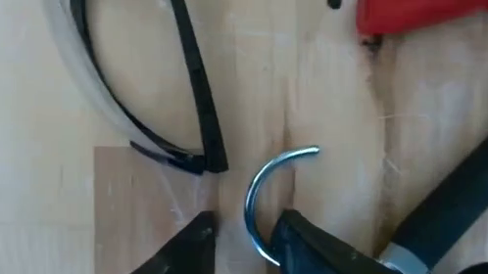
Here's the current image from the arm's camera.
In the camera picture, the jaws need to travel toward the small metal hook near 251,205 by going up.
